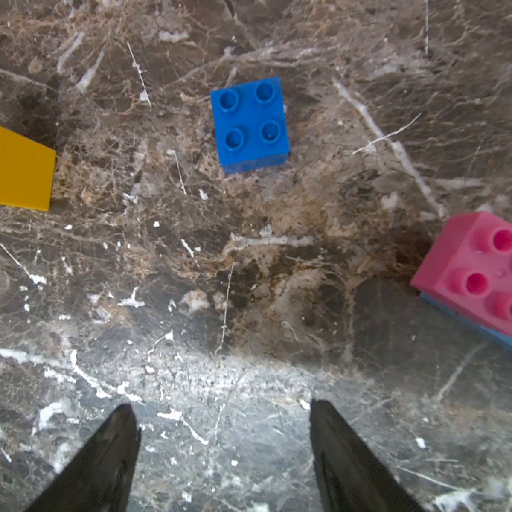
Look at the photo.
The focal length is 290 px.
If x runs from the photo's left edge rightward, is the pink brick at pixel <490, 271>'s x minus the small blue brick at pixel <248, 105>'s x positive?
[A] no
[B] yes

B

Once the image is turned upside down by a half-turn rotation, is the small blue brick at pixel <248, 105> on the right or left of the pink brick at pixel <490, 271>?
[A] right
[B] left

A

